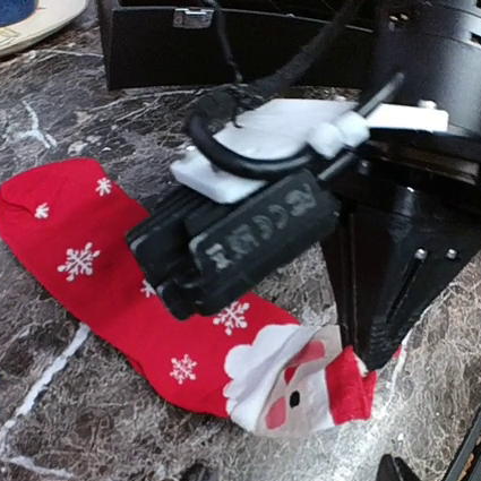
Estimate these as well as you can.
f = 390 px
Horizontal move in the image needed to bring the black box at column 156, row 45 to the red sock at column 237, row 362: right.
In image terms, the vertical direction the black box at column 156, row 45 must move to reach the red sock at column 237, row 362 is down.
